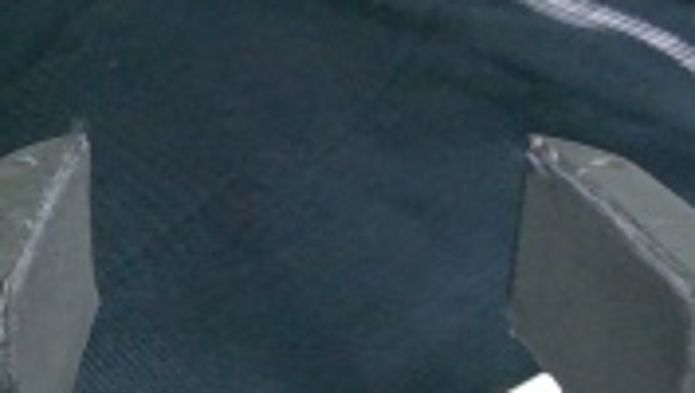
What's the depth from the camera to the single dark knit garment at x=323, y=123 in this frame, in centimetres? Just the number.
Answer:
22.1
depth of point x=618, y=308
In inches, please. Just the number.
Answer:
3.5
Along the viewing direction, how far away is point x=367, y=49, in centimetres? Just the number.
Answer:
23.4
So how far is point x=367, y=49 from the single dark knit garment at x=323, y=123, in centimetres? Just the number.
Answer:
2.7
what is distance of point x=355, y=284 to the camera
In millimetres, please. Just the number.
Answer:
175
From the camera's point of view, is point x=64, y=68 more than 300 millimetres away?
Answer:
No.
